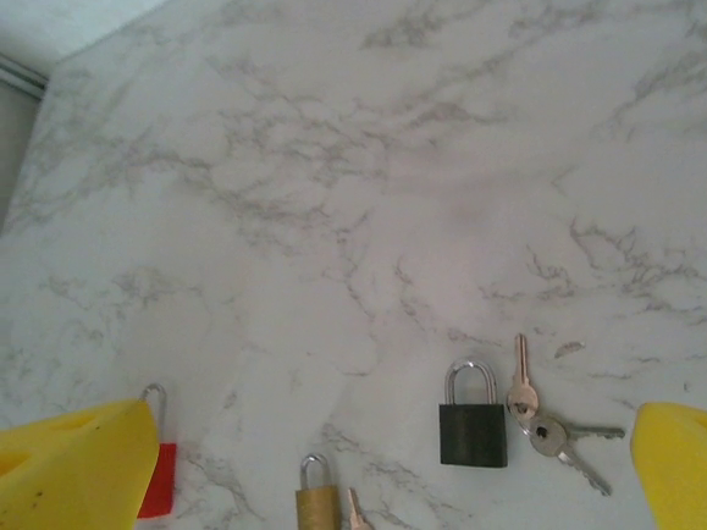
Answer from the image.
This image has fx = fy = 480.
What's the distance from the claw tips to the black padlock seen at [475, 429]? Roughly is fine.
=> About 6 in from the black padlock seen at [475, 429].
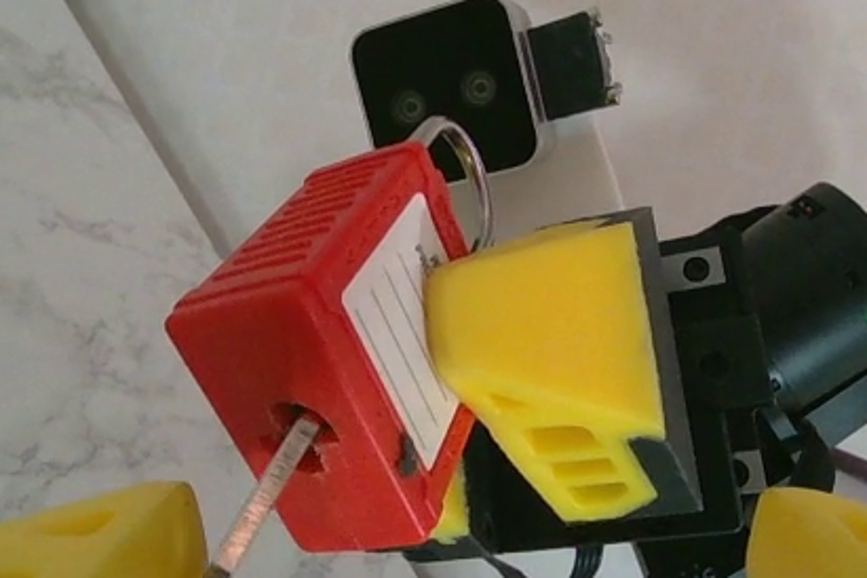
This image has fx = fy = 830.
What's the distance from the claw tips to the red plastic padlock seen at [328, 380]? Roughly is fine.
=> About 1 in from the red plastic padlock seen at [328, 380].
